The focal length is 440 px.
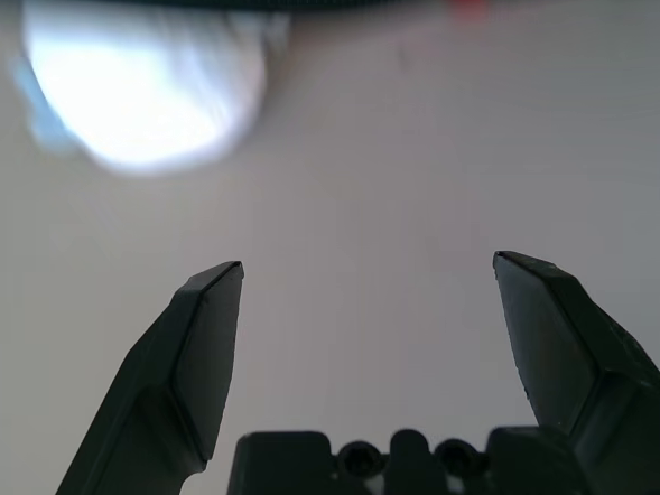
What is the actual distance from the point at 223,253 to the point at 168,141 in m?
0.060

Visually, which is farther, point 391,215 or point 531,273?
point 391,215

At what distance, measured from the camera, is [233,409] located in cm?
17.4

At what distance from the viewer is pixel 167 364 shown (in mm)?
79

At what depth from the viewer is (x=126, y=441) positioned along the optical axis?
0.227 feet

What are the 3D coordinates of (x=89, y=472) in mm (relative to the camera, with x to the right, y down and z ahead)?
(-35, 32, 63)

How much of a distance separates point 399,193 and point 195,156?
96 mm

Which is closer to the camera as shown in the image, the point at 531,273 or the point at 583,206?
the point at 531,273

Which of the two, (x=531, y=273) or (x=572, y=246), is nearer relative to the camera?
(x=531, y=273)

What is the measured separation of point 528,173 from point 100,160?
19.6 centimetres

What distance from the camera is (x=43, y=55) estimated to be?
0.182 meters

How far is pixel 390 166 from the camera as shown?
7.64 inches

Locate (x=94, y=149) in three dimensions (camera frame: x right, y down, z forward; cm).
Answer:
(-11.1, -4.6, 21.0)

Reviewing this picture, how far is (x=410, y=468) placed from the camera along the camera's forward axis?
5.9 cm

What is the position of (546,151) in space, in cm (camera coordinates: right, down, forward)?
(9.2, -4.1, 18.6)

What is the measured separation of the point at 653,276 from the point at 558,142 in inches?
2.56

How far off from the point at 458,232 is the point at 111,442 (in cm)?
14.8

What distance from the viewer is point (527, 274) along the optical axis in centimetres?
10.0

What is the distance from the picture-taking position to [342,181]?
0.195 m

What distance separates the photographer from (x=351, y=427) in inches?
6.56

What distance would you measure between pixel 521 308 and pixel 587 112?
0.428 feet
